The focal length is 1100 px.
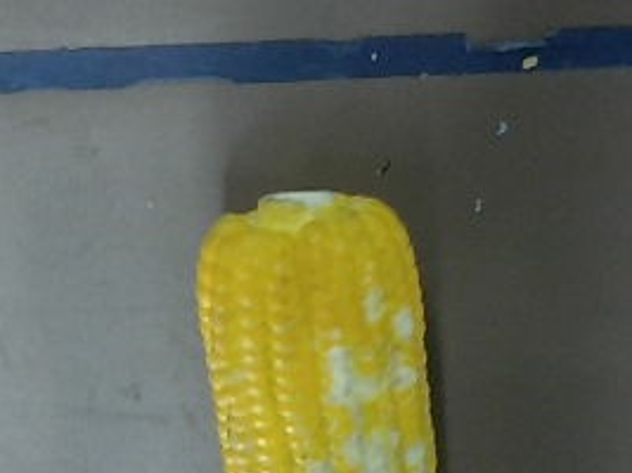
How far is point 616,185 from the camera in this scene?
27.8 cm

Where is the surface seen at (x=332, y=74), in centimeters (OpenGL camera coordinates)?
(0.4, 3.9, -26.8)

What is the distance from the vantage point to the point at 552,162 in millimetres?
276

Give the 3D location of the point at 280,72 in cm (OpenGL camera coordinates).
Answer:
(-0.9, 4.0, -26.8)

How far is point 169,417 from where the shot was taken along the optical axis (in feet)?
0.954

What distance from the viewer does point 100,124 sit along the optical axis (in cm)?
27.0

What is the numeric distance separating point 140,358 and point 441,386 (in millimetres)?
80

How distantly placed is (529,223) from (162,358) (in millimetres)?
101

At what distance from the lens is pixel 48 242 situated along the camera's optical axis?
27.7cm

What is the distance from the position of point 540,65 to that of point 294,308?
88 mm

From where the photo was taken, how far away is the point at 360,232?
0.241 meters

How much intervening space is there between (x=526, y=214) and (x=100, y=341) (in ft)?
0.375

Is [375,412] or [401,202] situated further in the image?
[401,202]

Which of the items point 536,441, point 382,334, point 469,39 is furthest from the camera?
point 536,441

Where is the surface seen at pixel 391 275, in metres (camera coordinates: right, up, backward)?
(0.017, -0.009, -0.244)

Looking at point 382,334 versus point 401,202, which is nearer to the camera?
point 382,334

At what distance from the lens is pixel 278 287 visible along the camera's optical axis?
9.34 inches

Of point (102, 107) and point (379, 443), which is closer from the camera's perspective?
point (379, 443)

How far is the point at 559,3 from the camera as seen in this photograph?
0.266 metres

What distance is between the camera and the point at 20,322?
282 mm

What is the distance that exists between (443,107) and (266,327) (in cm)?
7.4

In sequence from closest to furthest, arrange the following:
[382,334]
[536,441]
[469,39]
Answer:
[382,334], [469,39], [536,441]

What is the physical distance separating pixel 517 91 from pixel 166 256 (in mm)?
97
